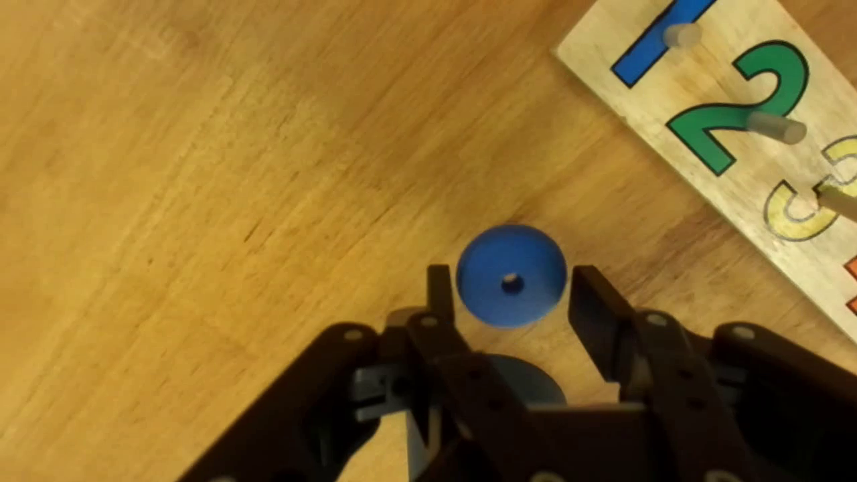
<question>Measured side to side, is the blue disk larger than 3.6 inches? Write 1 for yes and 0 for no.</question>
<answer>0</answer>
